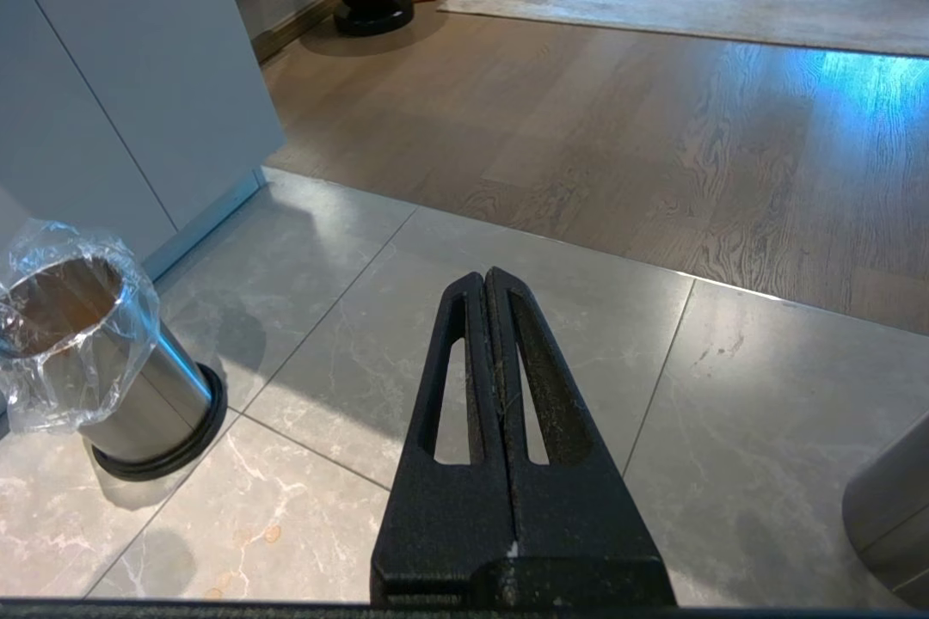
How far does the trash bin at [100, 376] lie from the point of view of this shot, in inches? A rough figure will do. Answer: The trash bin at [100, 376] sits about 27 inches away.
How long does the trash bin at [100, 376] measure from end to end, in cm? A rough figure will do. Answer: Roughly 39 centimetres at its longest.
